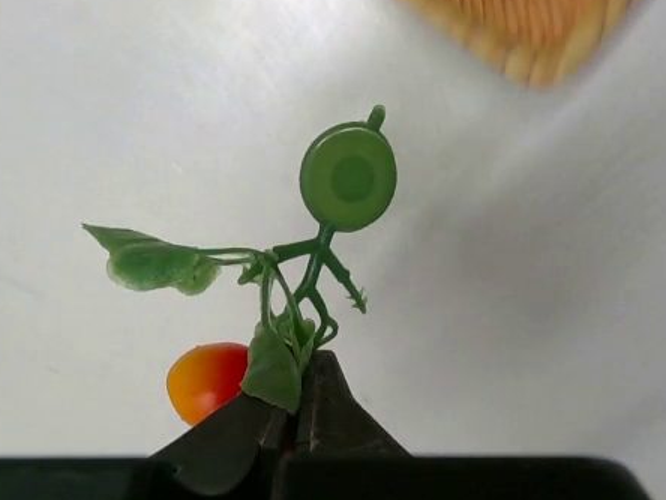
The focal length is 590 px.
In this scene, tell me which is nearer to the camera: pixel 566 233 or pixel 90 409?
pixel 566 233

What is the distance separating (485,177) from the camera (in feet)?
0.83

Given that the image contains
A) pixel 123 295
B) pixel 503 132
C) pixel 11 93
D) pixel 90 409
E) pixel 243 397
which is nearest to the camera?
pixel 243 397

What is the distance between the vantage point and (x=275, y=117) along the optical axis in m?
0.26

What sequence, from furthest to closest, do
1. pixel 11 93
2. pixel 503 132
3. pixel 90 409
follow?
pixel 90 409
pixel 11 93
pixel 503 132

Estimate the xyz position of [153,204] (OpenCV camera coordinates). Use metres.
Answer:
(-0.085, -0.021, 0.281)

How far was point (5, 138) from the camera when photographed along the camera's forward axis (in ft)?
0.92

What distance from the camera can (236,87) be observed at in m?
0.26

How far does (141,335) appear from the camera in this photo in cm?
30.9

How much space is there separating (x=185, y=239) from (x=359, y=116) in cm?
10.2

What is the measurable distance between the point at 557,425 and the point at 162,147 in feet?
0.77

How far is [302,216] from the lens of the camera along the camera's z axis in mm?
272

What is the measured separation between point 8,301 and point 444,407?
0.24 metres

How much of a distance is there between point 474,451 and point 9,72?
0.954 ft

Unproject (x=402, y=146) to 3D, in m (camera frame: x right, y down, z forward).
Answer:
(0.029, -0.043, 0.253)

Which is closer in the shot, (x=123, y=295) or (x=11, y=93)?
(x=11, y=93)

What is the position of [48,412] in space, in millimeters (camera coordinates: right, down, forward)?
(-169, 96, 340)

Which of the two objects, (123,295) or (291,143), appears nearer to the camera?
(291,143)

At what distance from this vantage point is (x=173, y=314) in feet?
0.99

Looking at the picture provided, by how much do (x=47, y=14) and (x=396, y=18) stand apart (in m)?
0.15

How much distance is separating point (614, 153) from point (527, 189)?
36mm

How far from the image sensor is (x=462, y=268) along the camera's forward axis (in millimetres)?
268

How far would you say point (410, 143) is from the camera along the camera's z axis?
0.25 m
